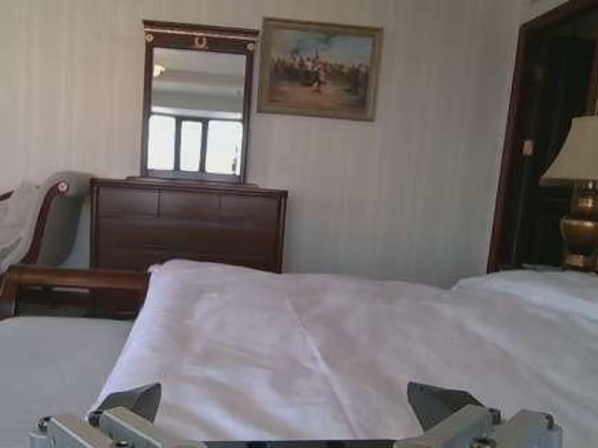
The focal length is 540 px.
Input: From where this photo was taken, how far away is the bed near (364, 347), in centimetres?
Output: 94.8 cm
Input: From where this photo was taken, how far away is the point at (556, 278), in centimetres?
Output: 176.8 cm
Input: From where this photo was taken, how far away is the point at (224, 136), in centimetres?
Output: 361.0 cm
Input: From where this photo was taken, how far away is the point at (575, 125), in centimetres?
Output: 268.0 cm
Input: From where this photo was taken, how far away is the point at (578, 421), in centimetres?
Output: 73.8 cm
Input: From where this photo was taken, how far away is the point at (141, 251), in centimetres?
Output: 311.8 cm
